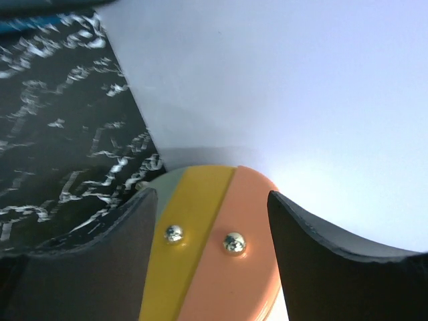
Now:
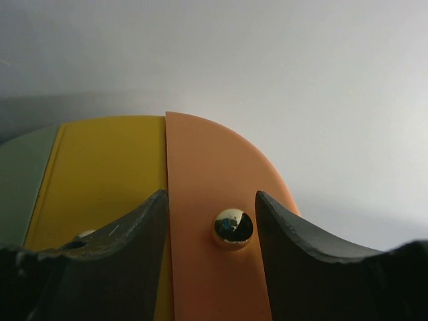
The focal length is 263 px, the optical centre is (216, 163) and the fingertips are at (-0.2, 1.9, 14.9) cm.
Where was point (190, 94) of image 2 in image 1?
[266, 152]
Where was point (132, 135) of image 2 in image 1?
[213, 180]
